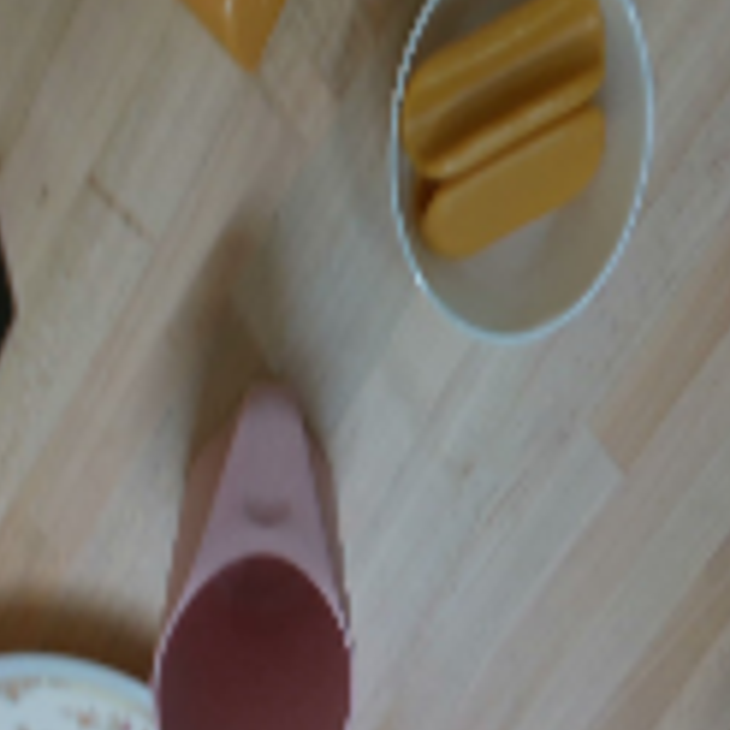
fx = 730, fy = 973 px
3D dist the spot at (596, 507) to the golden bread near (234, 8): 258 millimeters
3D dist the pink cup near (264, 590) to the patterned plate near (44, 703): 127 millimeters
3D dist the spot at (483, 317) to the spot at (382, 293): 59 millimeters
